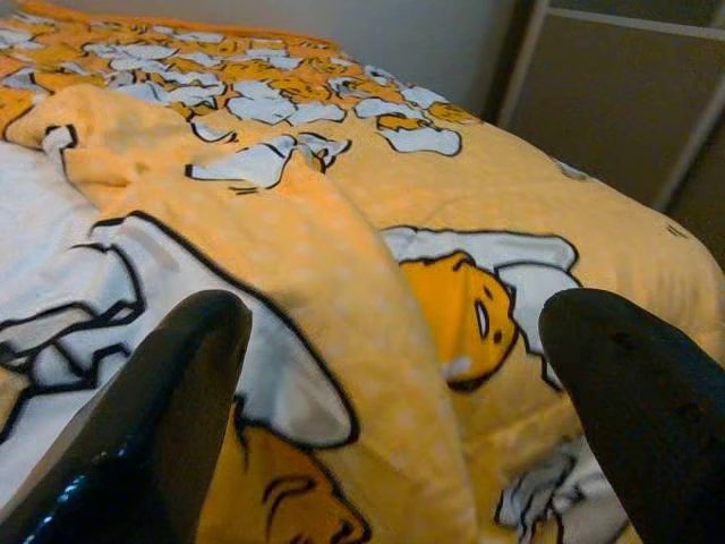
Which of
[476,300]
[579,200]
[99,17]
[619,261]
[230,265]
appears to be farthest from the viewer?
[99,17]

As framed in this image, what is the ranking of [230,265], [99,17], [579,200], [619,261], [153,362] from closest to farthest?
[153,362], [230,265], [619,261], [579,200], [99,17]

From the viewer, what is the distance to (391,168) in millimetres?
529

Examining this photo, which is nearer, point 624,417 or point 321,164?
point 624,417

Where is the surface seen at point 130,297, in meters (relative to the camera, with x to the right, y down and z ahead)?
(-0.140, 0.017, 0.274)

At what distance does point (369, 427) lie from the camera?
0.268m

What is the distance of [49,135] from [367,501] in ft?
1.431

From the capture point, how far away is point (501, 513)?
39.2 cm

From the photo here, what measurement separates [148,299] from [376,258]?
0.143 m

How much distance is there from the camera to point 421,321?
0.996 ft

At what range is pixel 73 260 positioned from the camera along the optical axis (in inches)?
11.50

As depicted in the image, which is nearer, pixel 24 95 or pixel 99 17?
pixel 24 95

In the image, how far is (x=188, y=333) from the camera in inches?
3.04

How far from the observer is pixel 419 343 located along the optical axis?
28.9 cm

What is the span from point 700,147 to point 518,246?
3.028ft

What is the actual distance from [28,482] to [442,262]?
35.1 centimetres

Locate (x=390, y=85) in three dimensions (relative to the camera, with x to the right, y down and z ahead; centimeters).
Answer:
(5.2, -36.1, 90.6)

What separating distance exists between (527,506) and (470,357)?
0.170 m

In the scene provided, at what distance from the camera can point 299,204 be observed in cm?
34.2

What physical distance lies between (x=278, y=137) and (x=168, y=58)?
531mm

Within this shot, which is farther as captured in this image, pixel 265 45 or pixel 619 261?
pixel 265 45

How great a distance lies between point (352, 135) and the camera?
2.016 feet

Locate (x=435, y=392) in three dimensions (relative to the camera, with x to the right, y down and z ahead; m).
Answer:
(0.044, 0.077, 0.284)
